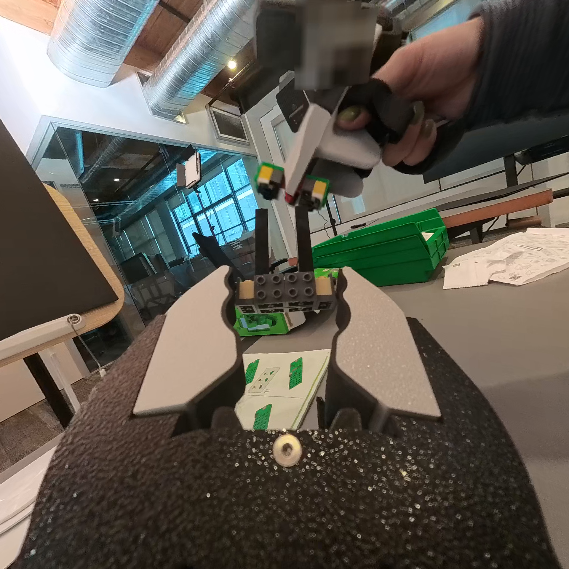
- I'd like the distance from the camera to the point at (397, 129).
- about 0.16 m
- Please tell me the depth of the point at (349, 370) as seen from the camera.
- about 0.07 m
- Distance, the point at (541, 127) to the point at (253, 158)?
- about 3.71 m
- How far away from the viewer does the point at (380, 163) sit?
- about 3.73 m
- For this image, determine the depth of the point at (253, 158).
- about 4.32 m
